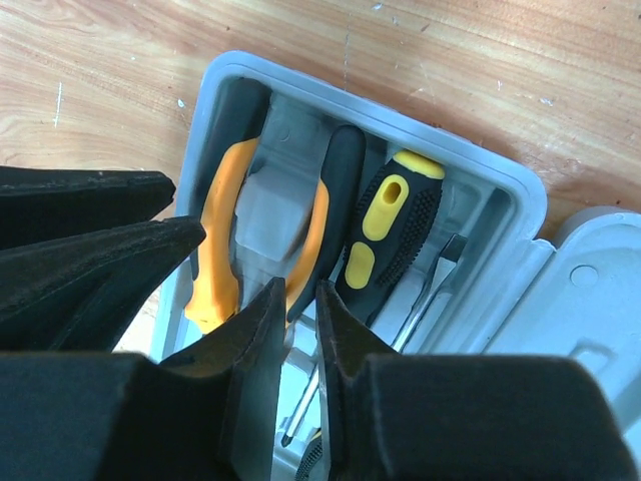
Report the depth value at the spot at pixel column 385, row 86. Report lengths in cm.
Looks like 13.9 centimeters.
the depth at the spot at pixel column 580, row 66, in cm?
Approximately 11.9 centimeters.
Tell me how far it is between the spot at pixel column 580, row 66 and the spot at pixel column 385, row 86. Report lengths in cm.
About 6.0 centimeters.
Let me know the depth of the spot at pixel column 47, row 420. Report lengths in cm.
Its depth is about 3.0 centimeters.
What's nearer the camera in this picture, the spot at pixel column 122, row 200 or the spot at pixel column 328, row 279?
The spot at pixel column 122, row 200.
Is the spot at pixel column 204, row 161 at less than 6 centimeters from the camera? Answer yes or no.
no
